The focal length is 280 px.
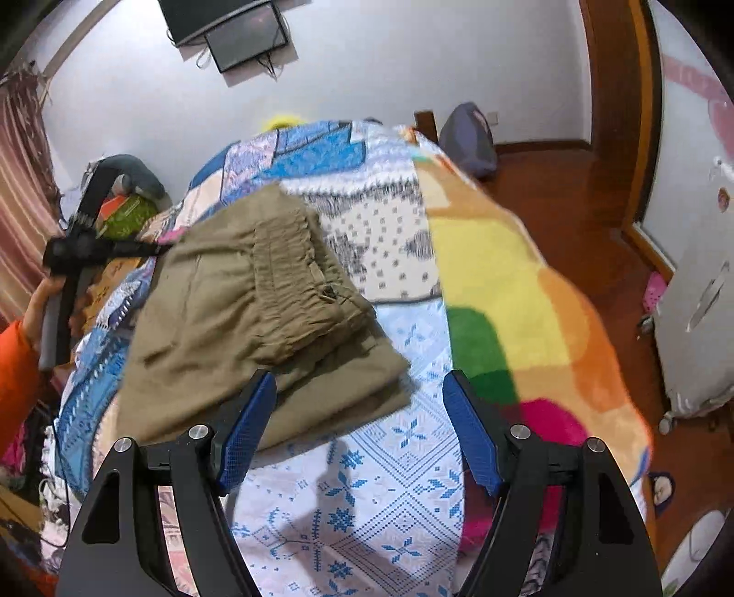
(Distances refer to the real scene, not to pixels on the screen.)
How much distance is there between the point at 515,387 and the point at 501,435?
0.355 feet

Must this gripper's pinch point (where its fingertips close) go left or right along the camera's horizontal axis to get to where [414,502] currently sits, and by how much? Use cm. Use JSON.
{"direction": "right", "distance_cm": 2.7}

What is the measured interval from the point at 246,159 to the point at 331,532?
0.840 m

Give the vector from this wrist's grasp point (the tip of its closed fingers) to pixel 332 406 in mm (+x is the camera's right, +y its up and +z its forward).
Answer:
(-16, -22, 26)

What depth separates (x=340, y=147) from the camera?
1.766 ft

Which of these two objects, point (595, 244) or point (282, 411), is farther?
point (595, 244)

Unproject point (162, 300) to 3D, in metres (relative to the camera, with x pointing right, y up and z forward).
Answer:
(-0.178, 0.004, 0.212)

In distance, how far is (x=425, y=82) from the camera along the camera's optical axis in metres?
1.182

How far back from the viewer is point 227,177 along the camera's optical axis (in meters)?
0.660

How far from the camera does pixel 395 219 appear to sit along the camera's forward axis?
315 mm

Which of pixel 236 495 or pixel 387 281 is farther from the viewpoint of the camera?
pixel 387 281

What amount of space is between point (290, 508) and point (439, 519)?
7.9 centimetres

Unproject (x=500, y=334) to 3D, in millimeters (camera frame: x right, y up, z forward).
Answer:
(103, -21, 186)

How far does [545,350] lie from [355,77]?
1.594 metres

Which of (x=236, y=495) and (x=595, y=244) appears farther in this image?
(x=595, y=244)

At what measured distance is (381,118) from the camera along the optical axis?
52.99 inches

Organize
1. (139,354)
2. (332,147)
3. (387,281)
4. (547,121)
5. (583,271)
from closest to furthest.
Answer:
(139,354) < (387,281) < (332,147) < (583,271) < (547,121)

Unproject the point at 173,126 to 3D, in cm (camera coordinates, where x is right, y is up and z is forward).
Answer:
(-110.8, 106.6, 116.1)

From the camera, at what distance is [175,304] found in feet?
0.668

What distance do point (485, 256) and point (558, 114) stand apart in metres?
2.051

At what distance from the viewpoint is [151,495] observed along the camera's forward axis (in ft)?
0.167

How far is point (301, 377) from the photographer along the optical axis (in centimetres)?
16.8

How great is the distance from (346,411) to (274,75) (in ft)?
5.399

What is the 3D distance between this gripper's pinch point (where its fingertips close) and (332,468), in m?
0.058

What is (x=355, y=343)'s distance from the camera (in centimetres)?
18.0

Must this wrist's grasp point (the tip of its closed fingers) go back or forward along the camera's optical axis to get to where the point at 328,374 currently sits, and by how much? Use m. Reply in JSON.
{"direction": "forward", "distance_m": 0.040}

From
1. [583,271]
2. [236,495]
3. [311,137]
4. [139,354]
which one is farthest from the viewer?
[583,271]
